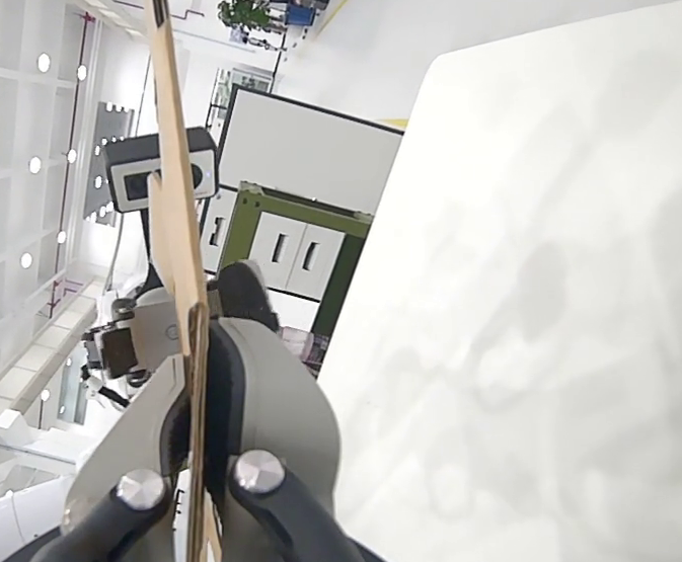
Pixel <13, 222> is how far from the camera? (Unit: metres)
5.96 m

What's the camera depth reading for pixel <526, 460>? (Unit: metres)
0.29 m

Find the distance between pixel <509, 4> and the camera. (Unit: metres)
1.89 m

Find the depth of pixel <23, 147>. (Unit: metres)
5.88 m

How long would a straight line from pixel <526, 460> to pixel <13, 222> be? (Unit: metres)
7.37 m

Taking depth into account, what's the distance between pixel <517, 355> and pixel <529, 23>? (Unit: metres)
1.70 m

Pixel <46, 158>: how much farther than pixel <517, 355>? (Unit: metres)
6.13 m

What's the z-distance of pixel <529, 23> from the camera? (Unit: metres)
1.73 m

